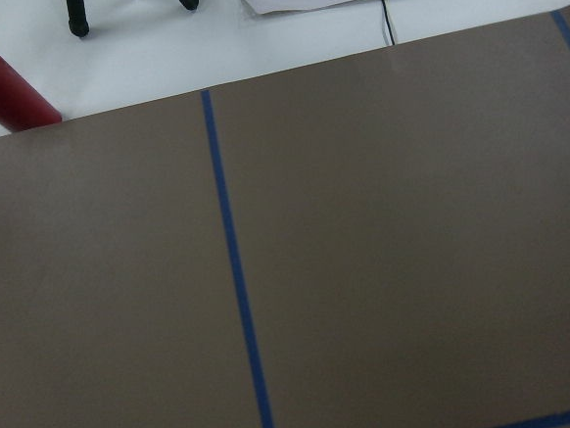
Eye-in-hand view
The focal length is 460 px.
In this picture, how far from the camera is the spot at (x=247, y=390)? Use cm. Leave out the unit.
39.8
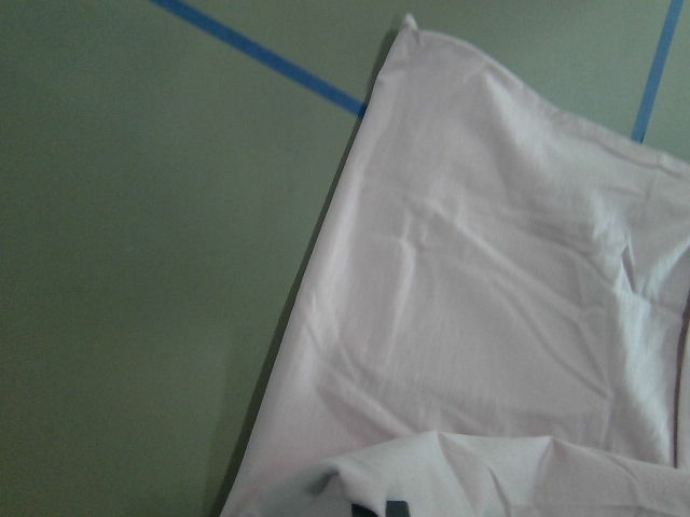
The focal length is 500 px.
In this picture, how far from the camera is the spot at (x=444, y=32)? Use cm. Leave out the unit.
34.0
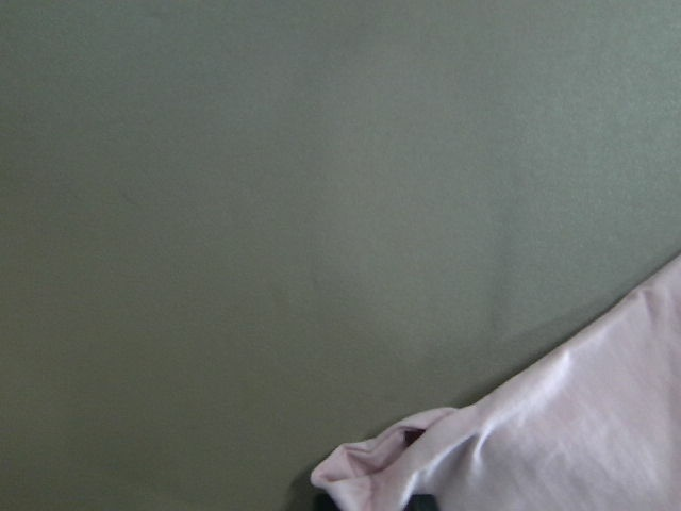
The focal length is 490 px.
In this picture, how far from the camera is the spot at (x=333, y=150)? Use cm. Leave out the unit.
16.8
